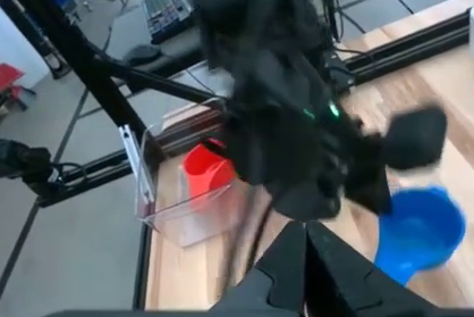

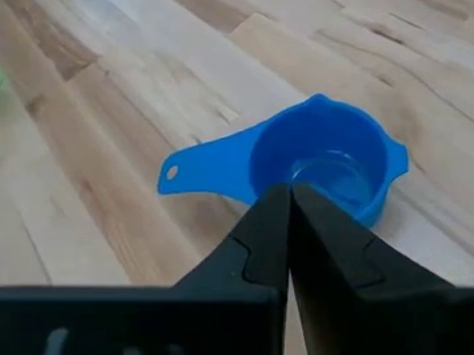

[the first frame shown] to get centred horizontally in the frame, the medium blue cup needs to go left.
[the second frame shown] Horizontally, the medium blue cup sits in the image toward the right.
